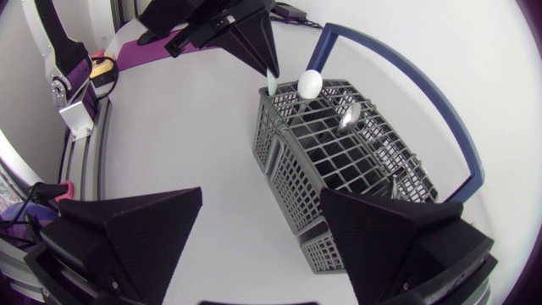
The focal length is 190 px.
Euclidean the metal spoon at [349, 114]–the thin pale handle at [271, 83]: 0.087 meters
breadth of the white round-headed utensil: 0.028 meters
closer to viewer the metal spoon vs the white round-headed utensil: the metal spoon
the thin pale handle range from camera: 0.199 meters
